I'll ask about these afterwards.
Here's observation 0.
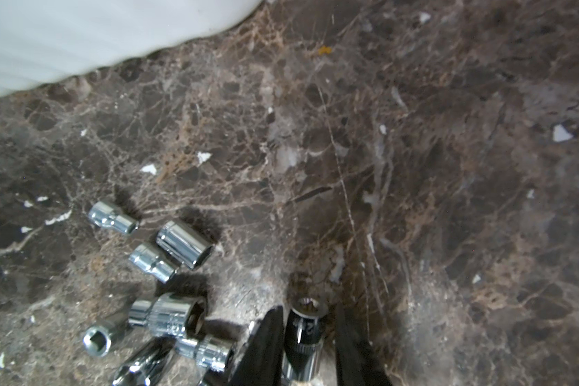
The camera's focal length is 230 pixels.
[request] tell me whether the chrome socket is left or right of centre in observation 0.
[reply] Left.
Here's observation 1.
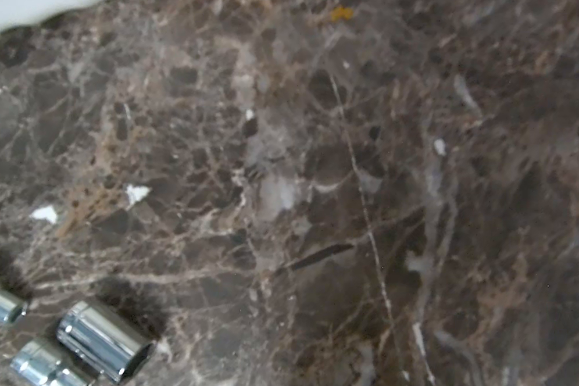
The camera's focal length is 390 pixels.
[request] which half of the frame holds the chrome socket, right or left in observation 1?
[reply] Left.
